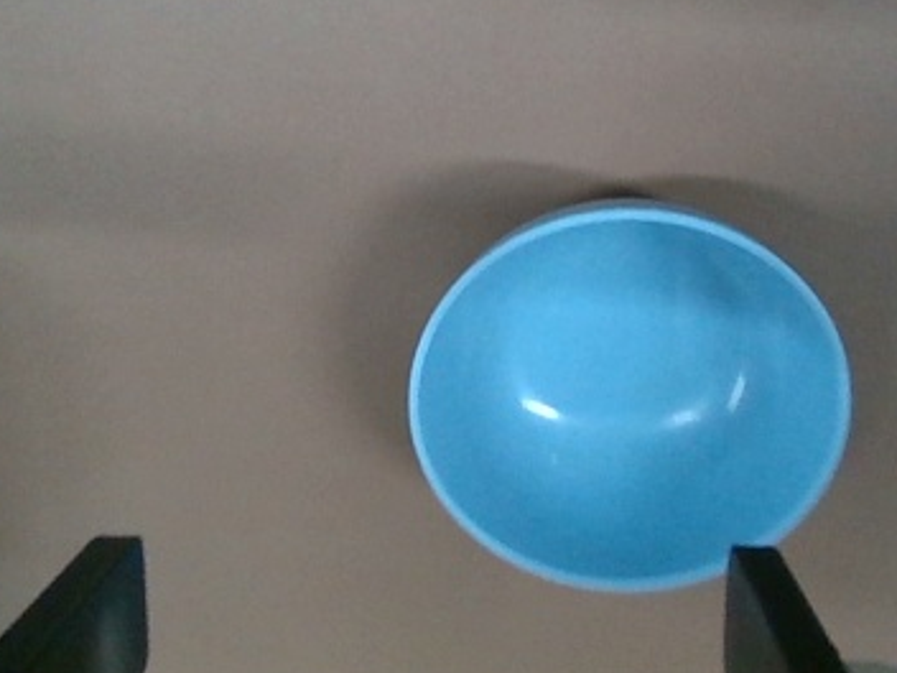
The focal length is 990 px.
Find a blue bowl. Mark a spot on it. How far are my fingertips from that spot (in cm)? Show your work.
Where the fingertips would meet: pixel (438, 598), depth: about 16.4 cm
Blue bowl: pixel (630, 378), depth: about 35.6 cm
Forward = object depth - fingertip depth = 35.6 - 16.4 = 19.2 cm
Right of the fingertips: about 5.7 cm
Down from the fingertips: about -0.7 cm
Distance = sqrt(forward^2 + right^2 + down^2) = sqrt(19.2^2 + 5.7^2 + (-0.7)^2) = 20.0 cm
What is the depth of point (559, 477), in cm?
35.4
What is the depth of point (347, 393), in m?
0.371
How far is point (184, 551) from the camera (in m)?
0.403
